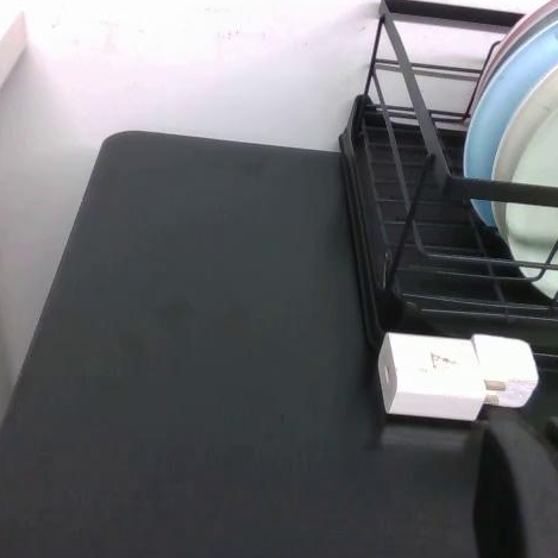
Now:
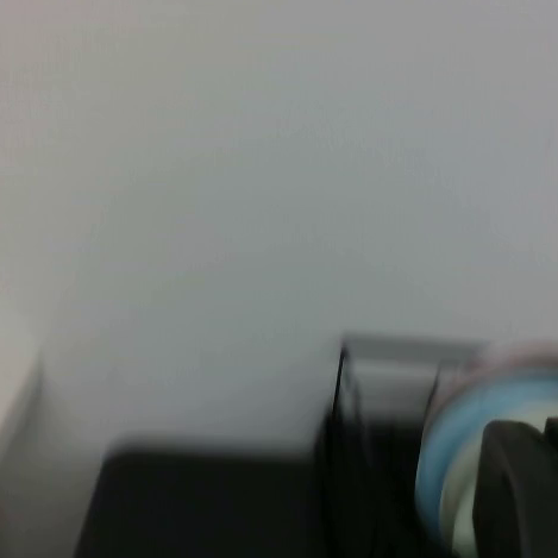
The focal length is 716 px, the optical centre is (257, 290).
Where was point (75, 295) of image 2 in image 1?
out of view
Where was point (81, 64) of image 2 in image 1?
out of view
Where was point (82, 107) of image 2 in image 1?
out of view
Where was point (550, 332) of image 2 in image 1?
out of view
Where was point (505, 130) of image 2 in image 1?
out of view
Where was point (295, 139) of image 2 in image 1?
out of view
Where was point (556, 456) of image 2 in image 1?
on the gripper
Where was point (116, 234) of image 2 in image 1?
out of view
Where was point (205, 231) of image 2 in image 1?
out of view
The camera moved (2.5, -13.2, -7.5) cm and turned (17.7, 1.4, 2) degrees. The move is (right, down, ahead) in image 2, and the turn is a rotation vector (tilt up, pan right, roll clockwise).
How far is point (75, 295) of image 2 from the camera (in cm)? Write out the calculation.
Same point in image 1: out of view, so can't triangulate
Estimated depth ≈ 66.7 cm
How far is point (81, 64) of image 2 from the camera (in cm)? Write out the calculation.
Same point in image 1: out of view, so can't triangulate
Estimated depth ≈ 57.6 cm
